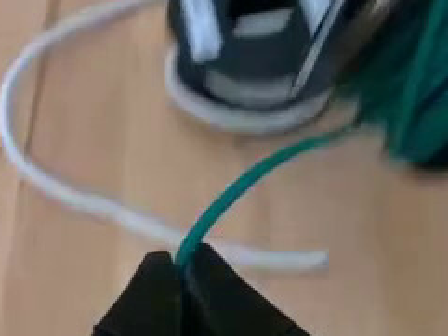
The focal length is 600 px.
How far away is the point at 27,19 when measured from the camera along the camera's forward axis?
0.28 m

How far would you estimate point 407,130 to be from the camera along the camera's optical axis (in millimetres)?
130

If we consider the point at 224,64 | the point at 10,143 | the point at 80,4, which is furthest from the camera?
the point at 80,4

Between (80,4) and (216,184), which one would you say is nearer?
(216,184)

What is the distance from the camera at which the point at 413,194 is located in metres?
0.22

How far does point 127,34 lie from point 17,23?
56 mm

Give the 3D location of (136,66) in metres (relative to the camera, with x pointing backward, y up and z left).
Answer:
(-0.256, 0.044, 0.038)

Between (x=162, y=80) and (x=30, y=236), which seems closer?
(x=30, y=236)

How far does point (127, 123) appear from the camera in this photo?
0.24 meters

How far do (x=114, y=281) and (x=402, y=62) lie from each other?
0.415 feet

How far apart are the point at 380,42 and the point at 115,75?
0.15m

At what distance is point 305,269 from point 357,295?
18 mm

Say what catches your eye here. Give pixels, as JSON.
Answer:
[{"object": "white cord", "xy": [25, 162]}]

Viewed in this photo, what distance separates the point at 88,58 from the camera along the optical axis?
10.24 inches

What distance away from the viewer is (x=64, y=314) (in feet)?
0.68

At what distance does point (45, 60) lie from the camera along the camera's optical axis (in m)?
0.26

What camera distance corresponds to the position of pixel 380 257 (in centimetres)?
21.0

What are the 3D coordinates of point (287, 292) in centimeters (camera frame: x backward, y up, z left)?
(-20.6, -4.1, -2.0)
